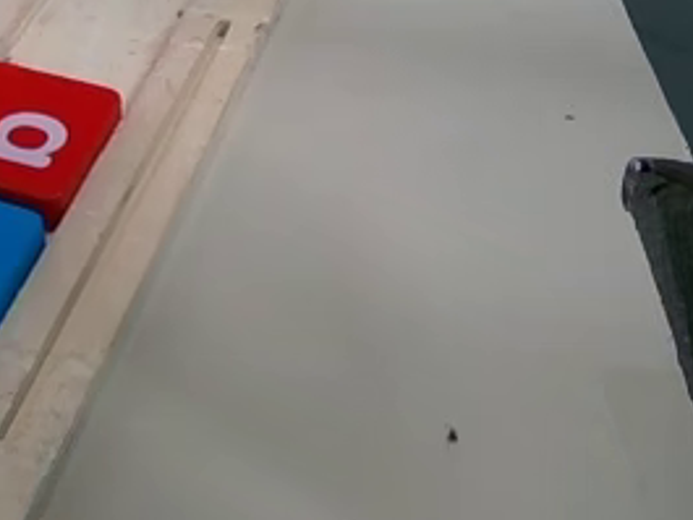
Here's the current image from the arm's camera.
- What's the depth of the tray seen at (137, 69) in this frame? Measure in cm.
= 19.8
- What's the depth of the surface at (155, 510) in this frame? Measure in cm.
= 14.2
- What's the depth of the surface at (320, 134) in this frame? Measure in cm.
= 19.5
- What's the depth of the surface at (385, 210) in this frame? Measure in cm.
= 18.4
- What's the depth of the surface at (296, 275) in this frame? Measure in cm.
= 17.2
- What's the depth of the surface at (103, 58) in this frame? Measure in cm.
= 19.8
